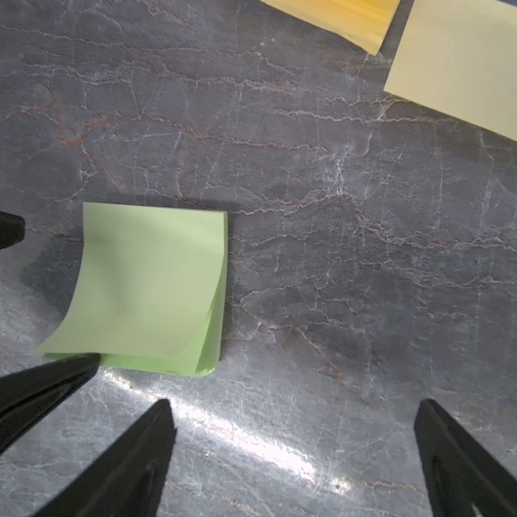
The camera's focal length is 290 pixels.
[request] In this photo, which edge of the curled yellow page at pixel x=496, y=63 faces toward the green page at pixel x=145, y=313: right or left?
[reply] left
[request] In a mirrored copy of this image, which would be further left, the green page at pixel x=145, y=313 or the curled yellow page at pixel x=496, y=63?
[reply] the curled yellow page
